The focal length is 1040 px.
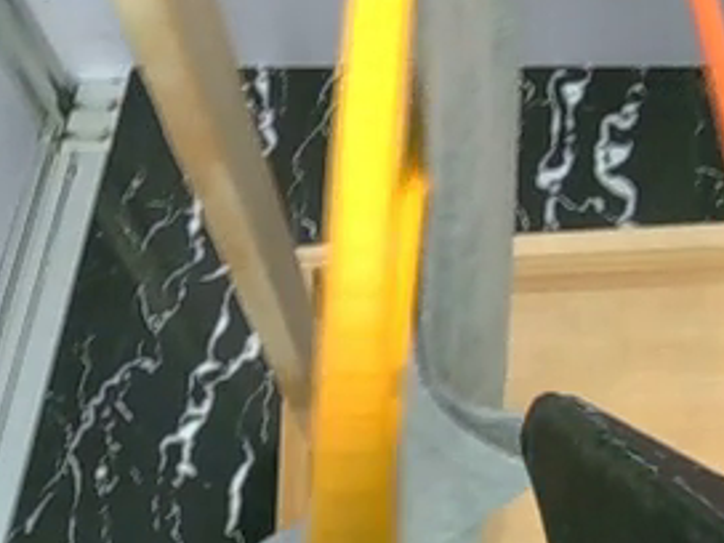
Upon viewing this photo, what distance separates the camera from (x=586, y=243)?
67.0 centimetres

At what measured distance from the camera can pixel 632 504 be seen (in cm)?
11.5

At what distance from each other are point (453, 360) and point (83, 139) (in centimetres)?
54.3

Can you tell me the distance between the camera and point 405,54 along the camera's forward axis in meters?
0.170

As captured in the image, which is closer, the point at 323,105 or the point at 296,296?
the point at 296,296

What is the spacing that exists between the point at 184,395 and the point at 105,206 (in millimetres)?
175

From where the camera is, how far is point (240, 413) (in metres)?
0.680

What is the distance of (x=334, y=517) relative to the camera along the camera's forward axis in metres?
0.152

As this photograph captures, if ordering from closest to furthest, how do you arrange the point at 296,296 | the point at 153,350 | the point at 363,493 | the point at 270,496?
the point at 363,493 < the point at 296,296 < the point at 270,496 < the point at 153,350

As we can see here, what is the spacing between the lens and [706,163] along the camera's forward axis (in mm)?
739

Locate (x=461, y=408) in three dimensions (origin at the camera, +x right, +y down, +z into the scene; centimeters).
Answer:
(3.4, 4.8, 36.5)

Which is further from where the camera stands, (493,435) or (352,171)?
(493,435)

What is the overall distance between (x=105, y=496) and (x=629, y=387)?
0.339m

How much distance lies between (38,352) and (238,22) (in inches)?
11.37

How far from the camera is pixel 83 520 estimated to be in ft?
2.147

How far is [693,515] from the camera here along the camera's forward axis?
102 mm

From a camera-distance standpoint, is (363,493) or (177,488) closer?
(363,493)

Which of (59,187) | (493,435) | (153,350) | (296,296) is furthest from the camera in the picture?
(59,187)

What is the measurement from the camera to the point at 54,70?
83.2 centimetres

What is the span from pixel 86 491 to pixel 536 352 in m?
0.304

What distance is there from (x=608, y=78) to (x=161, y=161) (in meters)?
0.338

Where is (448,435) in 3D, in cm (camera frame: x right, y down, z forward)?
(2.9, 5.6, 36.1)

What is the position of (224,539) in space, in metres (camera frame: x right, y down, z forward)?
(-0.086, 0.167, 0.639)
